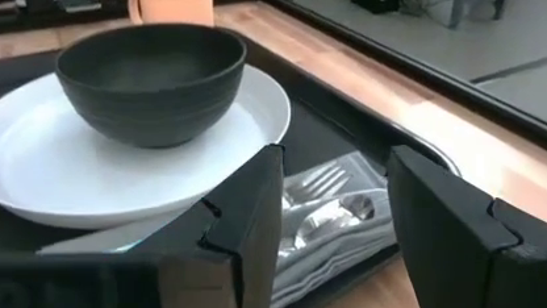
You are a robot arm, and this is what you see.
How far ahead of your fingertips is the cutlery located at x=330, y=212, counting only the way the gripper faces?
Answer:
The along-axis distance from the fingertips to the cutlery located at x=330, y=212 works out to 13.1 cm.
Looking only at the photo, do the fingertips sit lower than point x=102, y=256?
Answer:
No.
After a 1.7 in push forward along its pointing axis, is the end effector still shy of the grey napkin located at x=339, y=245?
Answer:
yes
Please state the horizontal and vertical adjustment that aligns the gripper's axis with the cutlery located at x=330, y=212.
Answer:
The in-plane displacement from the gripper axis to the cutlery located at x=330, y=212 amounts to 0.6 cm right and 10.8 cm down.
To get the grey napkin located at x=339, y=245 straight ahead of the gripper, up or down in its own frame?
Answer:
In the tool frame, pointing straight at the grey napkin located at x=339, y=245 requires the gripper to move down.
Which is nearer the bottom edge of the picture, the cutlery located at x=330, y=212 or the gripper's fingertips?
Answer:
The cutlery located at x=330, y=212 is nearer the bottom of the picture than the gripper's fingertips.
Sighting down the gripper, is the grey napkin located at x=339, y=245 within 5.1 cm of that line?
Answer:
no
